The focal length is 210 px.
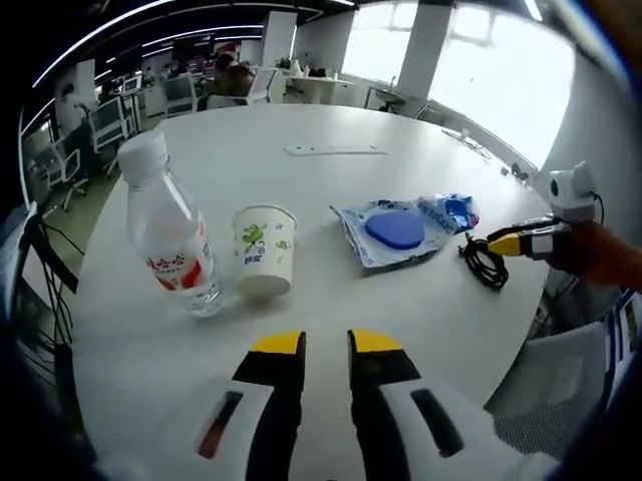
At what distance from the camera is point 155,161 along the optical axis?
0.261ft

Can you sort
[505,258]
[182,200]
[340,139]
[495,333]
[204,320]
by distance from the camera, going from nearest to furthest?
[182,200] → [204,320] → [495,333] → [505,258] → [340,139]

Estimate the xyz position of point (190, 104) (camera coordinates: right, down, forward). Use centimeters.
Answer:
(-157.0, -153.0, 166.6)

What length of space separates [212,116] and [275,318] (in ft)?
2.612

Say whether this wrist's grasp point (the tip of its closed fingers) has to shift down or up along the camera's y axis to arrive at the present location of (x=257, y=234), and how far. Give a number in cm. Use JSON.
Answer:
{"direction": "up", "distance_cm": 5.4}

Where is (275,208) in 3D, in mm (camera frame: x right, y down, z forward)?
(-56, -32, 218)

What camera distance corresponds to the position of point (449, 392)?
49mm

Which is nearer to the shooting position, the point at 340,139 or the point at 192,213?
the point at 192,213

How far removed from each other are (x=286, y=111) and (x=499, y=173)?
113.8cm

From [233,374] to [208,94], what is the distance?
2707 mm

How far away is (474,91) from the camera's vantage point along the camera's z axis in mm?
1636

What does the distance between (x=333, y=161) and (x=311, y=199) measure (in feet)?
0.529

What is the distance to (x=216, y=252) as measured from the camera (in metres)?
0.238

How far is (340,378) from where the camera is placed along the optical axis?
0.166 m

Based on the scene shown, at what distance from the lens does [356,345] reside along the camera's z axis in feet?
0.297

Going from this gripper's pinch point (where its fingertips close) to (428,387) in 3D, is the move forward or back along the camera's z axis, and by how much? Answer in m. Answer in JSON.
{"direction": "back", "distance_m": 0.069}

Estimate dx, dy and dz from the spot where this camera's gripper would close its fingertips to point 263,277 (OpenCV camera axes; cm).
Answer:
(-5.3, -1.7, 5.1)

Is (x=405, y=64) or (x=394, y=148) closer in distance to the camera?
(x=394, y=148)

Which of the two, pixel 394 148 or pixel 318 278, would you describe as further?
pixel 394 148

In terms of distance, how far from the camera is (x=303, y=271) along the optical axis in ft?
0.800

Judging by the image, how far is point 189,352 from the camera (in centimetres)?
15.1

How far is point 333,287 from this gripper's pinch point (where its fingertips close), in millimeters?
112

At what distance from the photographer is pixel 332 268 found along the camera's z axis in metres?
0.254

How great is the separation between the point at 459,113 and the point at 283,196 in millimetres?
2771

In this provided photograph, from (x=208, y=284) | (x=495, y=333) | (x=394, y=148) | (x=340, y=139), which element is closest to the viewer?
(x=208, y=284)

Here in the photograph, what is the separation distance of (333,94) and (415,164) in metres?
3.022

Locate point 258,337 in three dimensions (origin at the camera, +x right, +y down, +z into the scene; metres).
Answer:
(-0.067, 0.095, 0.181)
